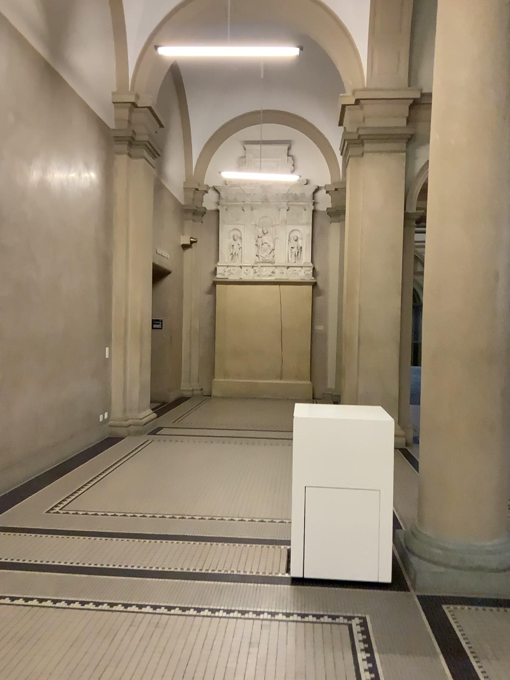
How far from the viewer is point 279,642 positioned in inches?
107

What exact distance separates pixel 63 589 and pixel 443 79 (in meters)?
3.77

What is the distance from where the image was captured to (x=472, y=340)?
11.0ft

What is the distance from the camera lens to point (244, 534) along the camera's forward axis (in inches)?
164

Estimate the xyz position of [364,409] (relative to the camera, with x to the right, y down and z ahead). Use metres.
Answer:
(0.68, 0.45, 3.56)

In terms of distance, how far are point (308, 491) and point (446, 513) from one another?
87 cm

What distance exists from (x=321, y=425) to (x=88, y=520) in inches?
82.8

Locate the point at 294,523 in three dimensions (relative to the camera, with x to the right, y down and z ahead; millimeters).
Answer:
(234, 1118, 3412)

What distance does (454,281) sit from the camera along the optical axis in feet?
11.2

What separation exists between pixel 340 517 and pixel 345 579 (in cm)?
36

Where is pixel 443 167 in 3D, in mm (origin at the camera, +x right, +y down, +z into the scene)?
(1138, -1036, 3432)

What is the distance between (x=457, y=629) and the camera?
113 inches

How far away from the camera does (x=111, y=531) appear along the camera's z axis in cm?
413

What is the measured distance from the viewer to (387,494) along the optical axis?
337 cm

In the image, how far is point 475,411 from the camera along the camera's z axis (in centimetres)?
336

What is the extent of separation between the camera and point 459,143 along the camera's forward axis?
3.38m

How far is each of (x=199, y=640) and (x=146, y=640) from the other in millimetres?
256
